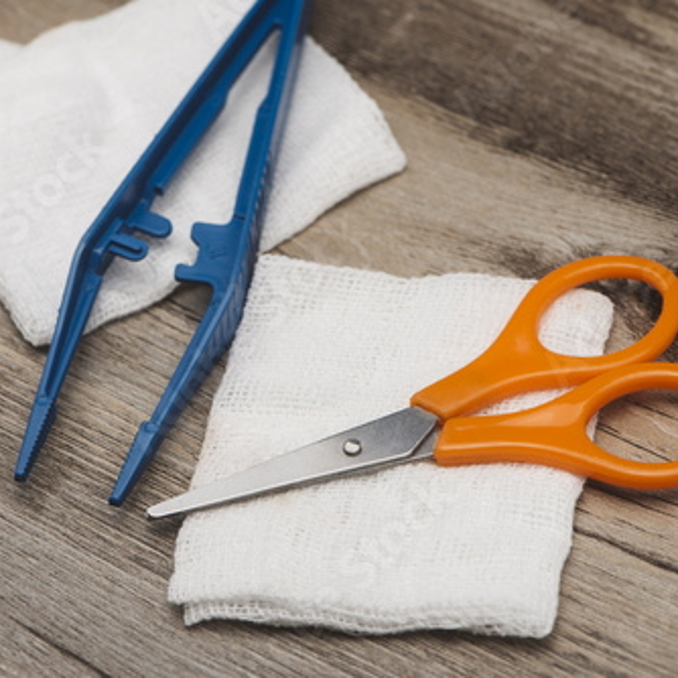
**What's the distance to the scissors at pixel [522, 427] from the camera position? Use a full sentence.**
In camera coordinates, the scissors at pixel [522, 427] has a depth of 0.271 m.

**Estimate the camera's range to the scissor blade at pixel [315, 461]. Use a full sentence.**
From the viewpoint of this photo, the scissor blade at pixel [315, 461] is 0.273 m away.

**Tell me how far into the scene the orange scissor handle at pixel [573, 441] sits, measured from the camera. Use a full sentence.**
The estimated depth of the orange scissor handle at pixel [573, 441] from the camera is 0.269 m.

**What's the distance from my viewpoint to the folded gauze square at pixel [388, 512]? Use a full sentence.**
The depth of the folded gauze square at pixel [388, 512] is 0.272 m.

